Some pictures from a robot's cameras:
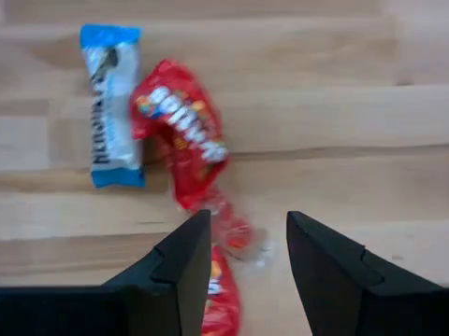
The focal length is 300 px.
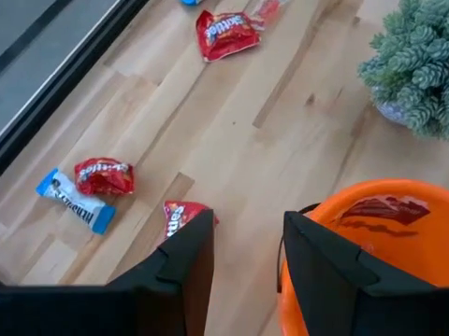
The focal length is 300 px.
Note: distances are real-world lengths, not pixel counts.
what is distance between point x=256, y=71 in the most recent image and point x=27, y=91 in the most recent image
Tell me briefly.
Straight line: 138.6 cm.
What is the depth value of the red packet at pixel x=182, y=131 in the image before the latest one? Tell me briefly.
Around 15.7 cm.
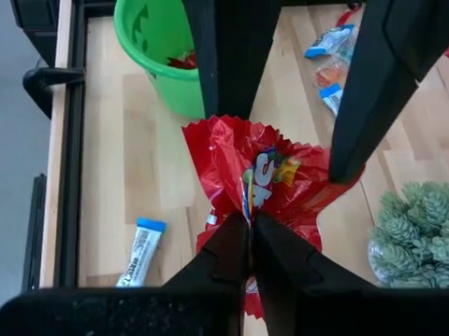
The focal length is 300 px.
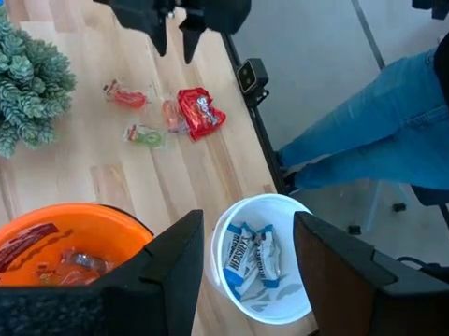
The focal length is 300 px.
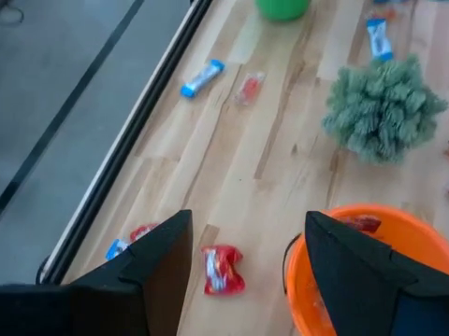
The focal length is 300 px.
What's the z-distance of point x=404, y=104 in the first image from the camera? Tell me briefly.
That's 19.2 cm.
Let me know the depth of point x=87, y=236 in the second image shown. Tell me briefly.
I'd estimate 33.5 cm.
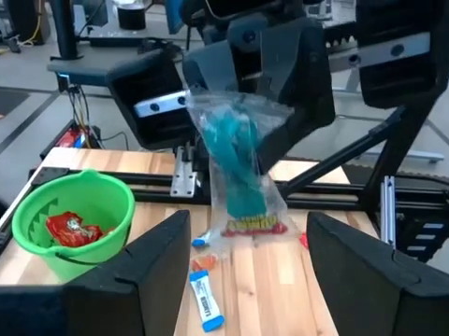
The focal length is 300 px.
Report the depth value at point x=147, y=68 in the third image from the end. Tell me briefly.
I'd say 48.6 cm.
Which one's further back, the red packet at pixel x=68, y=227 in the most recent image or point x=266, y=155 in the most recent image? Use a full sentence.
The red packet at pixel x=68, y=227 in the most recent image is the farther one.
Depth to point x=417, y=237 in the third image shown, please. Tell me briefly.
Maybe 27.1 cm.
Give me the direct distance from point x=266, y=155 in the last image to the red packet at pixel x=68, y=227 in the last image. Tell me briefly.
Somewhere around 48.0 cm.
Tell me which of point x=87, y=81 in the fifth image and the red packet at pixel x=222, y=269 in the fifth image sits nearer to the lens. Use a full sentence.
That's the red packet at pixel x=222, y=269 in the fifth image.
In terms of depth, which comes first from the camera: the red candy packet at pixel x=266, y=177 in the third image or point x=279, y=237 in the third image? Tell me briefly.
Point x=279, y=237 in the third image.
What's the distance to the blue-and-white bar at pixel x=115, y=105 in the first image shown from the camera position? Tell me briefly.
16.5 cm.
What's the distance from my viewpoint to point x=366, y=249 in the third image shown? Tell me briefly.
That's 36.7 cm.
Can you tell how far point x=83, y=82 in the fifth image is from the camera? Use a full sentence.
The camera is 182.2 cm from point x=83, y=82 in the fifth image.
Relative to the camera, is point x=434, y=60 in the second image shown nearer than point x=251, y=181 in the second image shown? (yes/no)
Yes
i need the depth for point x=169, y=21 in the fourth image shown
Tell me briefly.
I'd estimate 52.9 cm.
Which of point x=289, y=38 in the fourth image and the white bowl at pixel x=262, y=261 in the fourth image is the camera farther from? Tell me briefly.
point x=289, y=38 in the fourth image
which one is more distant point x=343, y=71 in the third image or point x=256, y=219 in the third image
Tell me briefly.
Point x=343, y=71 in the third image, it's more distant.
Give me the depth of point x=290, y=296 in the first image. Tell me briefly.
Somewhere near 20.1 cm.
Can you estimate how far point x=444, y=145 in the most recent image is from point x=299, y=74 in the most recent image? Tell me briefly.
Straight line: 307.9 cm.
